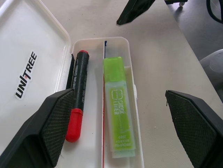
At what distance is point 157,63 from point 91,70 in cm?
9.5

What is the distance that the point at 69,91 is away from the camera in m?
0.10

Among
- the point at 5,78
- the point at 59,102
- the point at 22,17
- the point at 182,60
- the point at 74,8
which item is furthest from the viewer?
the point at 74,8

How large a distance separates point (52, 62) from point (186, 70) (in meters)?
0.18

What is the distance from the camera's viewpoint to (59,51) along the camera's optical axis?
0.20 meters

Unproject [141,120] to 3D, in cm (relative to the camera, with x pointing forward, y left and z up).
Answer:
(15.7, -3.5, -4.1)

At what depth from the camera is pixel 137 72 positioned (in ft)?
0.63

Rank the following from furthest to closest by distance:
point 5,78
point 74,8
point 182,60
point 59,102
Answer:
1. point 74,8
2. point 182,60
3. point 5,78
4. point 59,102

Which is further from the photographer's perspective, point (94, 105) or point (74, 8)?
point (74, 8)

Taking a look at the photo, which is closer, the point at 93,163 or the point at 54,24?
the point at 93,163

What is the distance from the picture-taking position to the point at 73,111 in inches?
6.03

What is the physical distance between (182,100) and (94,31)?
0.20 m

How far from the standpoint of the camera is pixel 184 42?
0.21 metres

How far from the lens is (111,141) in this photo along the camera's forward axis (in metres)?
0.14

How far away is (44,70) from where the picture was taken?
16.3cm

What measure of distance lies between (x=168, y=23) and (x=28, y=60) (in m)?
0.23

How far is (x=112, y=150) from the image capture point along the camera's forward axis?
134 mm

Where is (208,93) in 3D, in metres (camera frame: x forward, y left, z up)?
(0.165, -0.119, -0.011)

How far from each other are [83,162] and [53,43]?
0.508ft

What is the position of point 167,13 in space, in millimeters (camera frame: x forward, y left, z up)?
(256, -106, 134)

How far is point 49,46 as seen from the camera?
7.17 inches

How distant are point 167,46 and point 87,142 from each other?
0.18 meters

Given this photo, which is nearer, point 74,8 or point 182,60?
point 182,60
